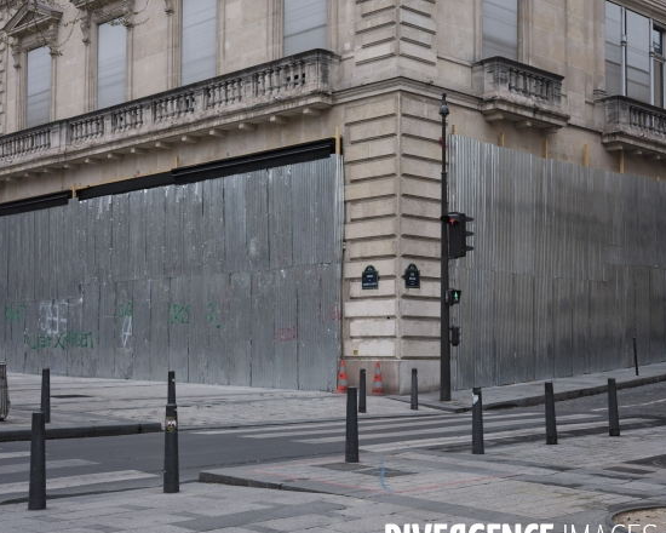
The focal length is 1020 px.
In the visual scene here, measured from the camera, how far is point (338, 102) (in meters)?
24.7

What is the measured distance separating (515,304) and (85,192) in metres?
14.4

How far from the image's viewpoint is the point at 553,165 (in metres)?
27.3

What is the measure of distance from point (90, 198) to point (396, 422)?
1768cm

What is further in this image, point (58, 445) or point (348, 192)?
point (348, 192)

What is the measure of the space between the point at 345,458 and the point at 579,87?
20500 mm

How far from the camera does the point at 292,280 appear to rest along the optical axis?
83.5 ft

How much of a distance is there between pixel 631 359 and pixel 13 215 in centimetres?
2087

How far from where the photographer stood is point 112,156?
101 feet

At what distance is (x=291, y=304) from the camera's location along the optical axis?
25438mm

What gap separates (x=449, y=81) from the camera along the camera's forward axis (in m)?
24.9

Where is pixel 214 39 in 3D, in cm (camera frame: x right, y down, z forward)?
(-331, -636, 2864)

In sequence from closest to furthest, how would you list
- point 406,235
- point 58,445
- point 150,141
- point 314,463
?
point 314,463 < point 58,445 < point 406,235 < point 150,141

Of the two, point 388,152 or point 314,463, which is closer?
point 314,463

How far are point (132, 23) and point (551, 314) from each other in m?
15.3

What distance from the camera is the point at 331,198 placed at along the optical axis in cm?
2458

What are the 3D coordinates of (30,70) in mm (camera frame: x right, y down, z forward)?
(-10529, -6816, 35656)

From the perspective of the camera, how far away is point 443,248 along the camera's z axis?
2198 centimetres

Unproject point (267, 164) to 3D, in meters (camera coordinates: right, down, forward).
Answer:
(-1.71, -2.65, 26.44)

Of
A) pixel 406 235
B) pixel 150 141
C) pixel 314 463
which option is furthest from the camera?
pixel 150 141

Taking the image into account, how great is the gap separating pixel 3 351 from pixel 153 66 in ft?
38.4

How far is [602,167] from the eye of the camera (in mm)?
29530

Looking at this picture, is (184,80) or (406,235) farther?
(184,80)
